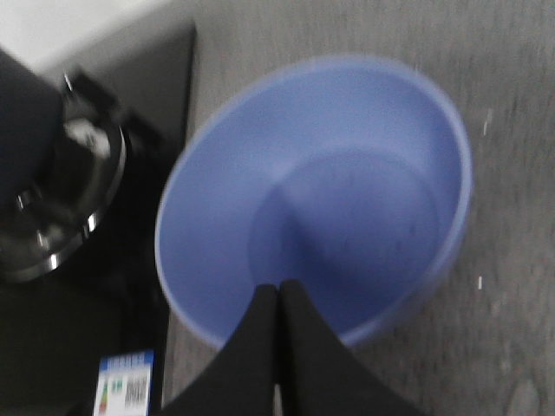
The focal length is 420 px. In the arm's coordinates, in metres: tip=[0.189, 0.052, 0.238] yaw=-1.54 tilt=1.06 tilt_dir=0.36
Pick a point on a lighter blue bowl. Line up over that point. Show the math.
Lighter blue bowl: at (328, 179)
Going straight down, the gripper lands at: (403, 383)
Error right in the image ≈ -0.018 m
Error up in the image ≈ 0.114 m
Image right, in the arm's axes = (cos(yaw), sin(yaw)) = (cos(-1.54), sin(-1.54)) = (0.031, -1.000)
Image up, in the arm's axes = (-sin(yaw), cos(yaw)) = (1.000, 0.031)
Move = error right × image right + error up × image up = -0.018 × (0.031, -1.000) + 0.114 × (1.000, 0.031) = (0.113, 0.022) m
Goal = tip + move = (0.189, 0.052) + (0.113, 0.022) = (0.302, 0.074) m
Distance to move = √(0.113² + 0.022²) = 0.115 m
Lined up already (within 0.02 m)? 0.115 ≥ 0.02, so no
